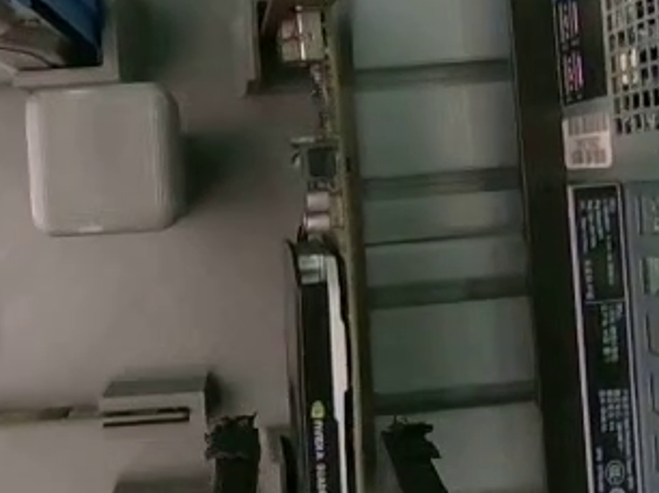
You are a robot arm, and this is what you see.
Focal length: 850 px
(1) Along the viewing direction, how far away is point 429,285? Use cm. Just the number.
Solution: 31.7
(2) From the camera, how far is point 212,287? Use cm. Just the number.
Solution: 30.5
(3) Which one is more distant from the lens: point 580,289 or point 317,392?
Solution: point 580,289
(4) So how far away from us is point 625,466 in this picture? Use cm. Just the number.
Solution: 31.0
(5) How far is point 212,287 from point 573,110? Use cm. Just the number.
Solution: 13.9
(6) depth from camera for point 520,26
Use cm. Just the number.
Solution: 29.6
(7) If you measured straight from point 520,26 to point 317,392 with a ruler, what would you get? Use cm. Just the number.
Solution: 14.9
